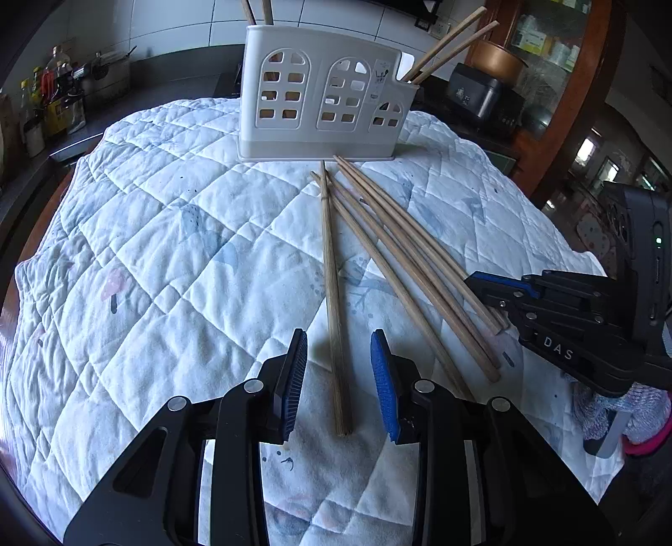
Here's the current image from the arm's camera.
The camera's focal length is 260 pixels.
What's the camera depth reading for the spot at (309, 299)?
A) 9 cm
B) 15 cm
B
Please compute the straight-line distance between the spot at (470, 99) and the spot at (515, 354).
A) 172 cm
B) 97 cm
B
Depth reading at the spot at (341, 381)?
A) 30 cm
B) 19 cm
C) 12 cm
C
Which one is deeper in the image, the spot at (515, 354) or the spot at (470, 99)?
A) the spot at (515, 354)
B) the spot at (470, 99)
B
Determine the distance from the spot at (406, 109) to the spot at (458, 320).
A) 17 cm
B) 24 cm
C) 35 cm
B
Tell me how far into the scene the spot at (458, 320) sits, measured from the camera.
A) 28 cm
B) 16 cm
B
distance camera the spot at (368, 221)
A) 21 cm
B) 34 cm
A
